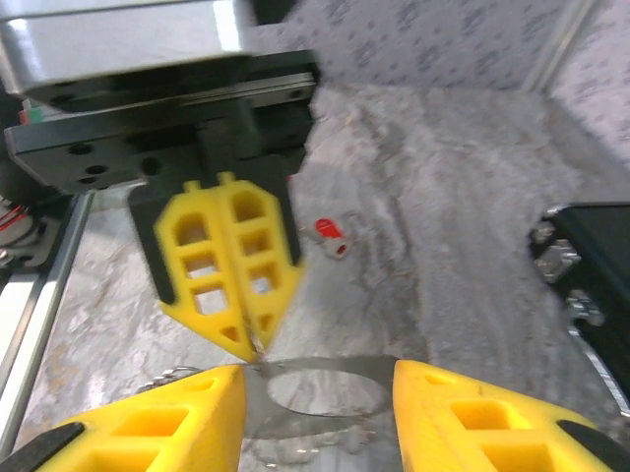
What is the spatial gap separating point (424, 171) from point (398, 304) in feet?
0.702

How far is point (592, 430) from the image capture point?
0.200ft

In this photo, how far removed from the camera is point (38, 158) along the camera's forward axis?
0.370 feet

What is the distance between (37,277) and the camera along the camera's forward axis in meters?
0.331

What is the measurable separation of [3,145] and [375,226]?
0.339 meters

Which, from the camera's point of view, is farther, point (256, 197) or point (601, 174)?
point (601, 174)

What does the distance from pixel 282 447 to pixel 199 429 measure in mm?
232

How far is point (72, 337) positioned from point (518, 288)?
40.6cm

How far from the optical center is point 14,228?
345mm

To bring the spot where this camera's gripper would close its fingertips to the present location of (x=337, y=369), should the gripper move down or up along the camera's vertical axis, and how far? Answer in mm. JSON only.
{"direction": "down", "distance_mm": 71}

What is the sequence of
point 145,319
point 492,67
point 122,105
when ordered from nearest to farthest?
point 122,105
point 145,319
point 492,67

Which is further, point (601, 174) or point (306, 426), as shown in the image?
point (601, 174)

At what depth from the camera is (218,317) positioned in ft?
0.416

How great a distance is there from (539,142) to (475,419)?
2.058 ft

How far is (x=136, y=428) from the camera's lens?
0.070 metres

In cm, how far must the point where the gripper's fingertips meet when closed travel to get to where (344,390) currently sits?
22.1

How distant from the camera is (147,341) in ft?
0.996

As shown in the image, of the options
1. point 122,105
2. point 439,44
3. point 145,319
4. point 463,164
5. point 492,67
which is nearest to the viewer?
point 122,105

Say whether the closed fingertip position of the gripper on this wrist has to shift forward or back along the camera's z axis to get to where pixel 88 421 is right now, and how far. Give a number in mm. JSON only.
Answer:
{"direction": "back", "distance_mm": 27}

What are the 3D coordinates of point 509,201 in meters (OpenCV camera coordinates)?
(0.242, -0.044, 0.480)

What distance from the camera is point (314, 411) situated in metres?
0.284

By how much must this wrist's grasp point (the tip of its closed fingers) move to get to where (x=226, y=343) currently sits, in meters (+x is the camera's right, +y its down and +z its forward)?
(-0.031, 0.001, 0.036)

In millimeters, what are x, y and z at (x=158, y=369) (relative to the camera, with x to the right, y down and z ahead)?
(-120, 101, 291)

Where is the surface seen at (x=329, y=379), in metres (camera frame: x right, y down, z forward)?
(0.010, 0.112, 0.302)

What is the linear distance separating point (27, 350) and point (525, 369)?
1.319 ft

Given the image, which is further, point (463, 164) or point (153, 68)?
point (463, 164)

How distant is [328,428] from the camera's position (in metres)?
0.278
